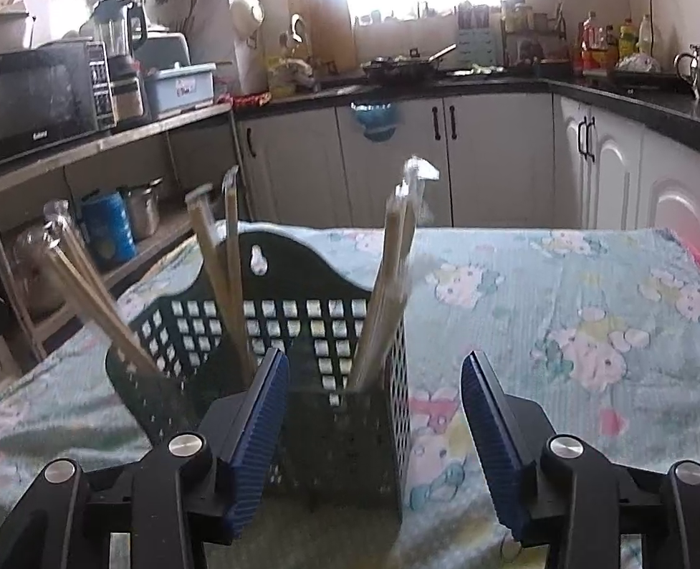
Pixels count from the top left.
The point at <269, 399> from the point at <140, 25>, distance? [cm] Estimated: 145.5 cm.
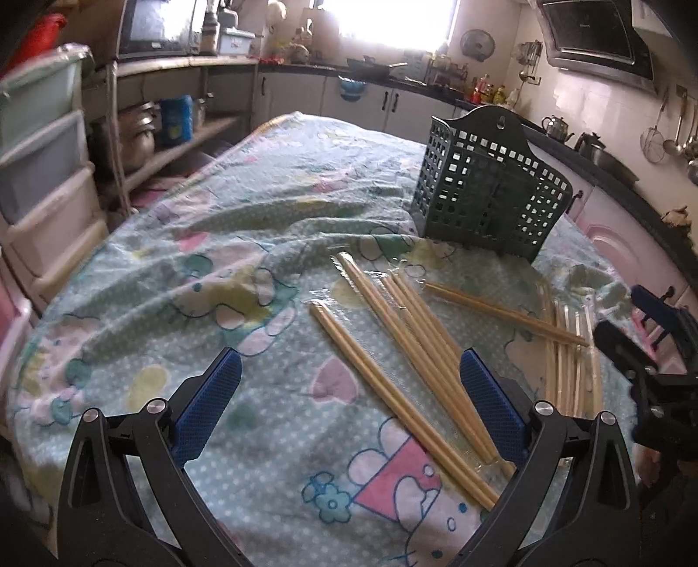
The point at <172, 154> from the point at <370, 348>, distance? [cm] Estimated: 97.2 cm.
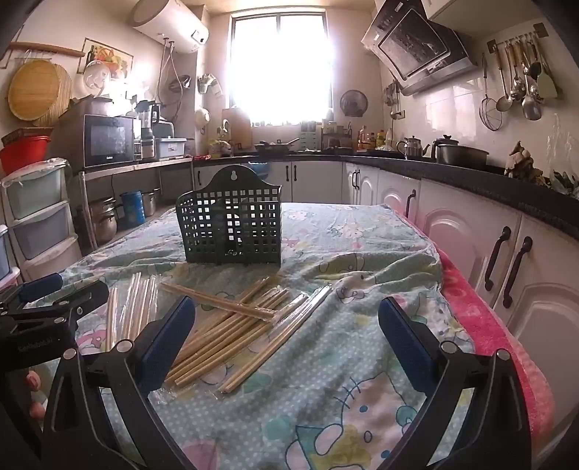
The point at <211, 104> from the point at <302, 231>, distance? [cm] Estimated: 221.8 cm.
